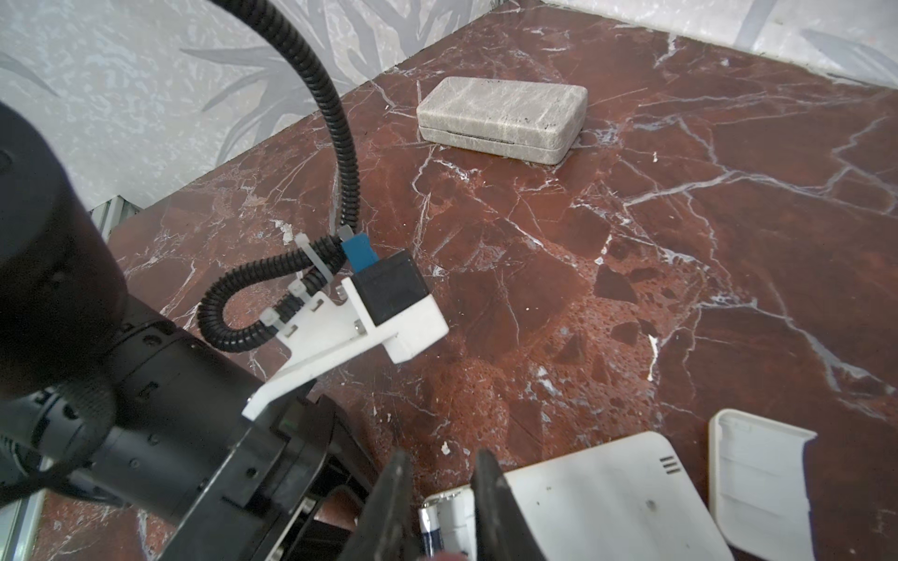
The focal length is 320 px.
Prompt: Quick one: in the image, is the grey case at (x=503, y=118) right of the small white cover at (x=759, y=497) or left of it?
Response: left

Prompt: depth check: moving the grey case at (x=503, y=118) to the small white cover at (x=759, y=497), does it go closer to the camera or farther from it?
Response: closer

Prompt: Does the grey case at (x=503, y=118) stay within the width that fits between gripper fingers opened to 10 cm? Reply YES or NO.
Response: YES

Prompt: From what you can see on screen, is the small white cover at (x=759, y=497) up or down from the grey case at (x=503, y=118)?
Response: down

